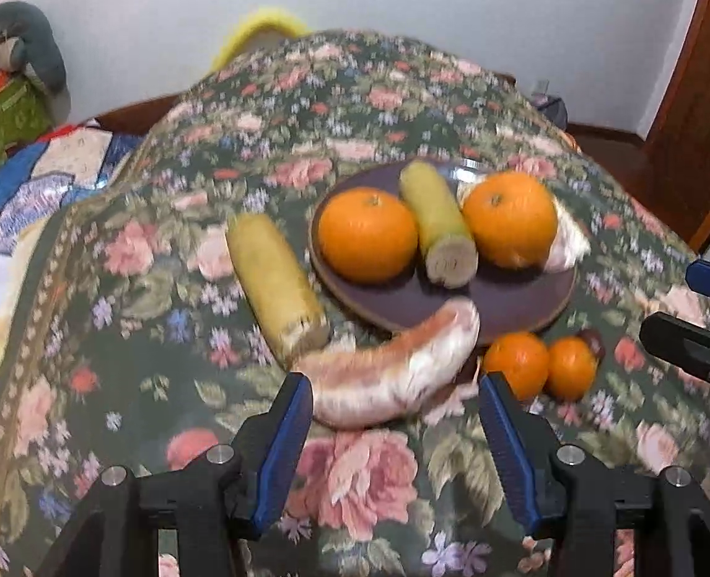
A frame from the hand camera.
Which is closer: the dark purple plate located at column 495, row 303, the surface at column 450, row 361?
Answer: The surface at column 450, row 361.
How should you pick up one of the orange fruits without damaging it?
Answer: Close the gripper gently around its middle and use only enough force to lift it, so the skin doesn't get crushed.
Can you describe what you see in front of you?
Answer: I see orange fruits, two yellowish-green cylindrical pieces and a pale pinkish sausage-shaped item on and around a dark plate, all on a green floral cloth, with my gripper's fingers in the foreground.
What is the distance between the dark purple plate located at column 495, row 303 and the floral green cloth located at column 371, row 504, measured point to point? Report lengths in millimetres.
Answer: Around 150 mm.
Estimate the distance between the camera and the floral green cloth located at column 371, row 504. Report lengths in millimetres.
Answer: Around 148 mm.
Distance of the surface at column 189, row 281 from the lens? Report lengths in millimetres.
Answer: Around 241 mm.
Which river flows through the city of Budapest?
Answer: The Danube
